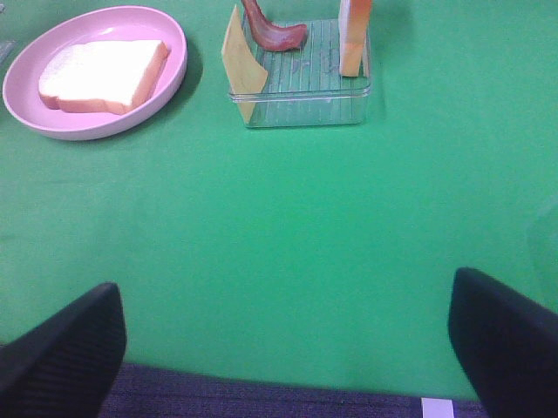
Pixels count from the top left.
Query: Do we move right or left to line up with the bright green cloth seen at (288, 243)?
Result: right
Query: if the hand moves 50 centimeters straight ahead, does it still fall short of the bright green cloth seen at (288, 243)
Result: Nope
